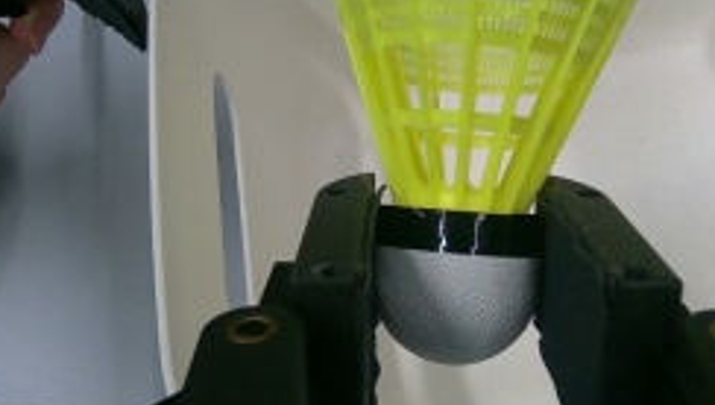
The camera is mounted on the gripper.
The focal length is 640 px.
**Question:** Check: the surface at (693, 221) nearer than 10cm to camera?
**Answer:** no

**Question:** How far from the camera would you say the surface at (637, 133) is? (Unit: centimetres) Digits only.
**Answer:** 28.2

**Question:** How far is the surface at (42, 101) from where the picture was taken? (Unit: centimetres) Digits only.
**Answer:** 34.0

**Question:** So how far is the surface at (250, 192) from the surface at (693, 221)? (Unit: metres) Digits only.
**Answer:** 0.186

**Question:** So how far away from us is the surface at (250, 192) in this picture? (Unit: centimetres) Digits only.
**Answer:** 20.9

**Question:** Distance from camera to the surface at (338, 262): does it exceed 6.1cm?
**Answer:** yes

